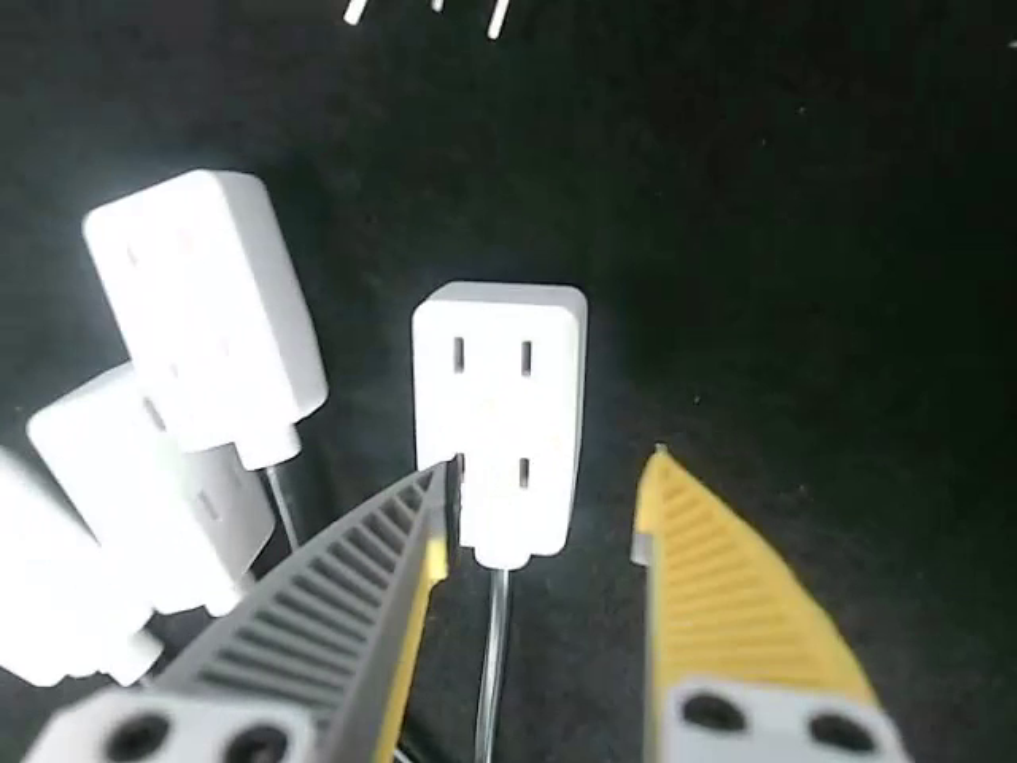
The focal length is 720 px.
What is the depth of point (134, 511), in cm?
14.2
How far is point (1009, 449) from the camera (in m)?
0.14
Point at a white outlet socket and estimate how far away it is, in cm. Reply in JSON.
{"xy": [499, 348], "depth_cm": 12.3}
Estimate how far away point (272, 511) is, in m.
0.17
